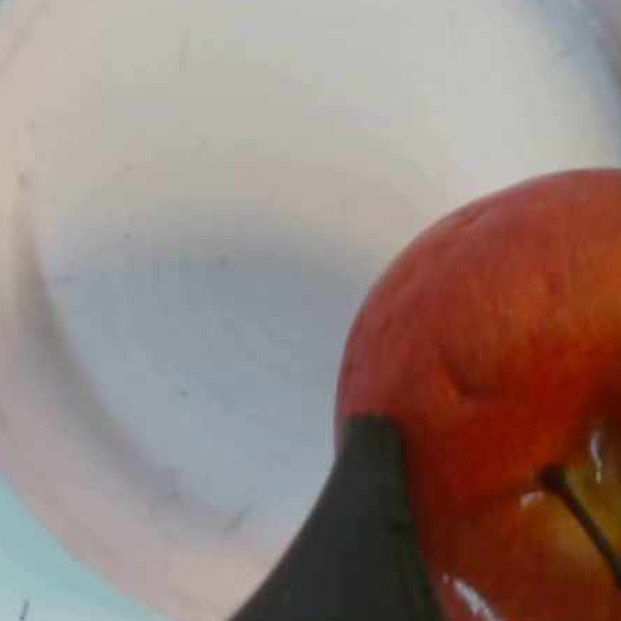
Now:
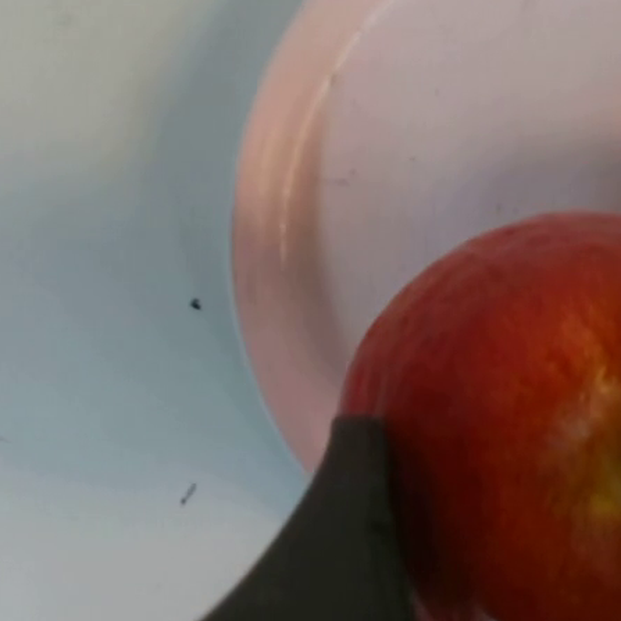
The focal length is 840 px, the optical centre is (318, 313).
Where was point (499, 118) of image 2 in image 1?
[199, 173]
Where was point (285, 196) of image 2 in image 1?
[11, 307]
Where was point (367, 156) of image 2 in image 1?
[82, 244]
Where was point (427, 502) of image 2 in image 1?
moved
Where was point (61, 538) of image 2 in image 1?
out of view
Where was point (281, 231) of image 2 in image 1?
[18, 342]
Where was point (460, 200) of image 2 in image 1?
[187, 263]
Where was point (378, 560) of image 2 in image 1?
on the gripper
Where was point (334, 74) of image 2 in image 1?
[22, 174]
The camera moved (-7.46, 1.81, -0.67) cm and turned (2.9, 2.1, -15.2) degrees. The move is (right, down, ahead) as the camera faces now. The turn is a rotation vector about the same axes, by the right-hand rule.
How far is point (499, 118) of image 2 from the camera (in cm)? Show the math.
Same point in image 1: (199, 173)
Lens distortion: small
Without the rotation = (199, 173) rotated by (-2.9, -2.1, 15.2) degrees = (204, 185)
Disparity in x = 204 - 499 = -295 px
Pixels from centre = 204 - 318 = -114 px
Depth = (focal length · move right - pixels from centre · move ahead) / disparity = (840 · (-7.46) - (-114) · (-0.67)) / (-295) = (-6266.4 - 76.38) / (-295) = -6342.78 / (-295) = 21.5 cm
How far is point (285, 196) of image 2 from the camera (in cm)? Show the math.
Same point in image 1: (11, 307)
Lens distortion: small
Without the rotation = (11, 307) rotated by (-2.9, -2.1, 15.2) degrees = (-17, 264)
Disparity in x = -17 - 285 = -302 px
Pixels from centre = -17 - 318 = -335 px
Depth = (focal length · move right - pixels from centre · move ahead) / disparity = (840 · (-7.46) - (-335) · (-0.67)) / (-302) = (-6266.4 - 224.45) / (-302) = -6490.85 / (-302) = 21.5 cm
